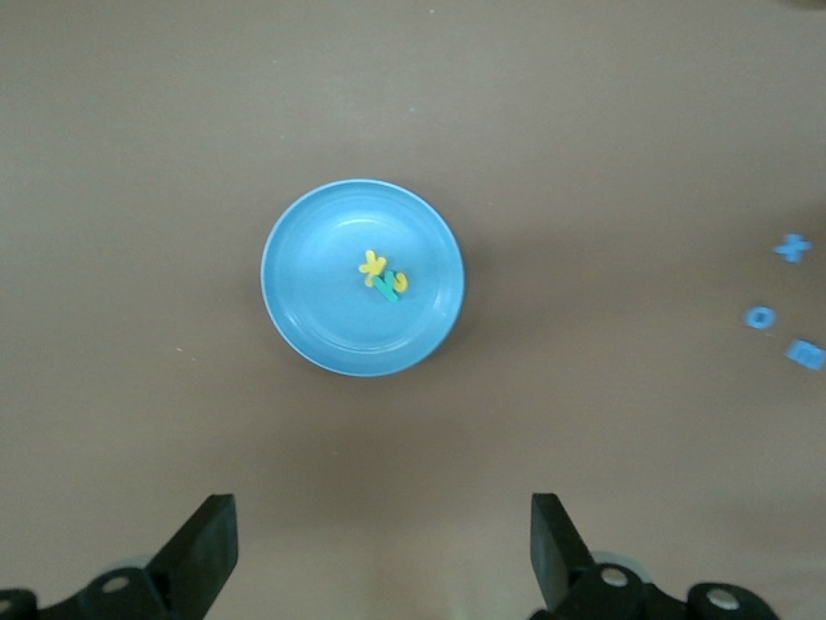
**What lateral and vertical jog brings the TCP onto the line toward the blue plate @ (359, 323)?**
Left by 5.0 cm, up by 2.2 cm

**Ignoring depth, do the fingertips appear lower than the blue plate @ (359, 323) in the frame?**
Yes

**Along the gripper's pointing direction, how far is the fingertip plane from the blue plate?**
36.1 cm

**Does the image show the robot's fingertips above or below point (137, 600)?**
Above

